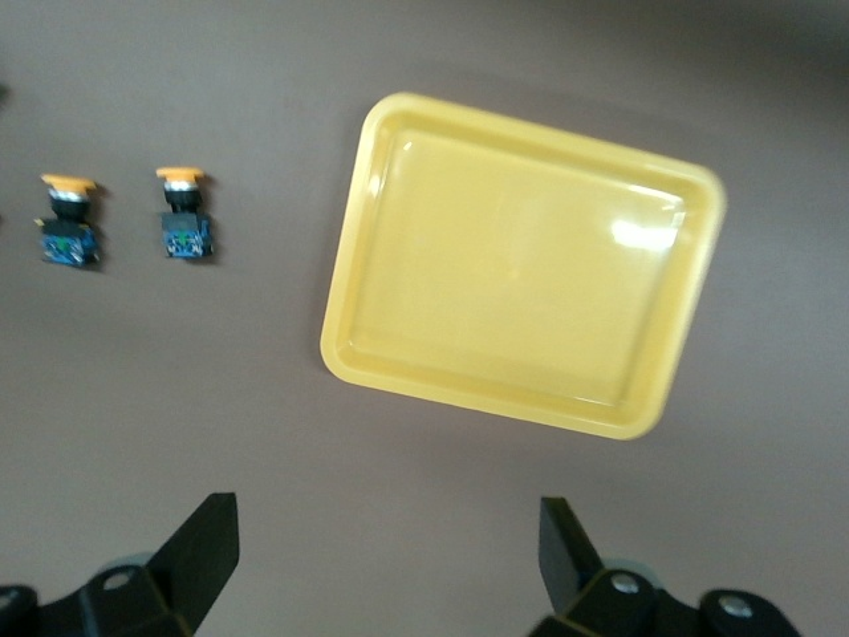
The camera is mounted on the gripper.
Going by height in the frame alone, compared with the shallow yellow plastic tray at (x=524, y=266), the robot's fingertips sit lower.
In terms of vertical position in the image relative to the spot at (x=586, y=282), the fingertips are further down.
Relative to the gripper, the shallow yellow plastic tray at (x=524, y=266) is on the right.
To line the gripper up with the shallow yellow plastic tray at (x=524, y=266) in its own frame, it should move 107 mm to the right and 73 mm up.
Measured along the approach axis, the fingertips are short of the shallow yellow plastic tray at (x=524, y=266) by 341 mm.
